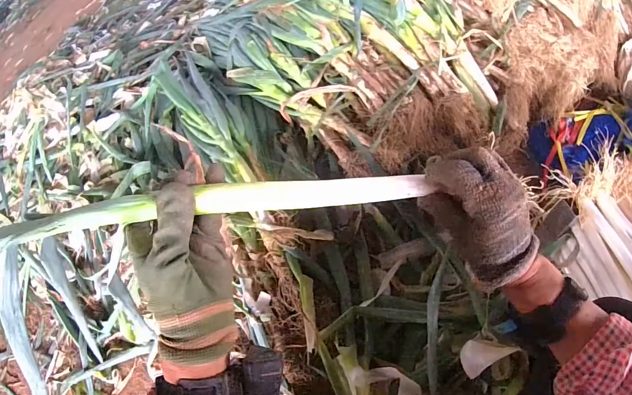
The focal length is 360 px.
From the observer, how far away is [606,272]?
1.346 feet

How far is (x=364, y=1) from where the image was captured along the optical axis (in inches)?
30.79

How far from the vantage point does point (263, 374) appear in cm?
25.3

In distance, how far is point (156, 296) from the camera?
234mm

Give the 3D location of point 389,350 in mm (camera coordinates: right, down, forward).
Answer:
(137, 288, 631)

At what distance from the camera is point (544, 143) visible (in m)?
0.830

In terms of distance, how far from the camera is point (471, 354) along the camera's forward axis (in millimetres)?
526

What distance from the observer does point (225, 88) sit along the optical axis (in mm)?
1021

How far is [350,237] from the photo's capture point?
0.765m

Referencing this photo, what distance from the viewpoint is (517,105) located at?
81.5 centimetres
